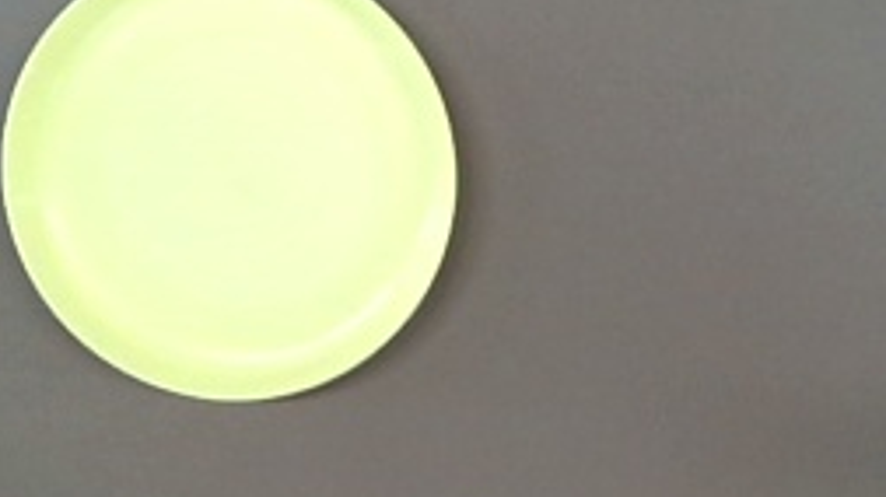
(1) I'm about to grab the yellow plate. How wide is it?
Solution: Approx. 184 mm
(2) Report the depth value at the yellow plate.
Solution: Approx. 562 mm
